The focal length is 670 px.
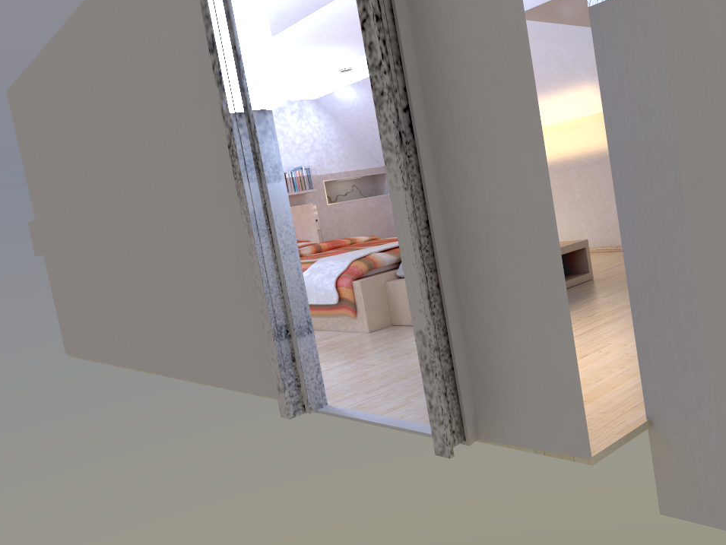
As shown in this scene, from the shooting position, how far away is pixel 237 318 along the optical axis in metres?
3.46

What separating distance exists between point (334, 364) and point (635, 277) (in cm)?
202

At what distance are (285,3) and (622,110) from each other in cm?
348

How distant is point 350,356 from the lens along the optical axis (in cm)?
390

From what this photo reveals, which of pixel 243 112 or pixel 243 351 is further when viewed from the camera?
pixel 243 351

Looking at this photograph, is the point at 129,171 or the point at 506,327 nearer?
the point at 506,327

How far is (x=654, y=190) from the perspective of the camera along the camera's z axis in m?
2.01

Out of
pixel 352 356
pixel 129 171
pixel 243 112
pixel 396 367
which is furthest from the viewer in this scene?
pixel 129 171

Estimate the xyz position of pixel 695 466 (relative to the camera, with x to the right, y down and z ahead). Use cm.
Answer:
(103, 60, 208)

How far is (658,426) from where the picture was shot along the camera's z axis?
2149 millimetres

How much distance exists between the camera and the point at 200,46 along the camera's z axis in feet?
10.5

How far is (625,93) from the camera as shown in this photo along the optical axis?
2.02 metres

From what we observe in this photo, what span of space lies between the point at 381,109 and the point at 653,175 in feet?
2.76

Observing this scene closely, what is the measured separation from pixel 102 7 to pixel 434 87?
9.04 ft

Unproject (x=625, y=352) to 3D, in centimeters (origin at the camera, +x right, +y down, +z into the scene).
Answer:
(117, 35, 298)

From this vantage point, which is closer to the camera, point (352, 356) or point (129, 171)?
point (352, 356)

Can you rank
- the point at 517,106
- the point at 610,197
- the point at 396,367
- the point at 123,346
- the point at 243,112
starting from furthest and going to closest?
the point at 610,197, the point at 123,346, the point at 396,367, the point at 243,112, the point at 517,106

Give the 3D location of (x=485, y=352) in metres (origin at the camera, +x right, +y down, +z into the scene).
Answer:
(0.40, 0.26, 2.18)

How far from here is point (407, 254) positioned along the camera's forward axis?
212 cm

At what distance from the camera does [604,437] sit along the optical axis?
2.09 m

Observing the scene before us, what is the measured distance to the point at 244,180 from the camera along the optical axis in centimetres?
281

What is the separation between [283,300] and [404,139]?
1037 millimetres

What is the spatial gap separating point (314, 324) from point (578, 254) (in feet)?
6.77
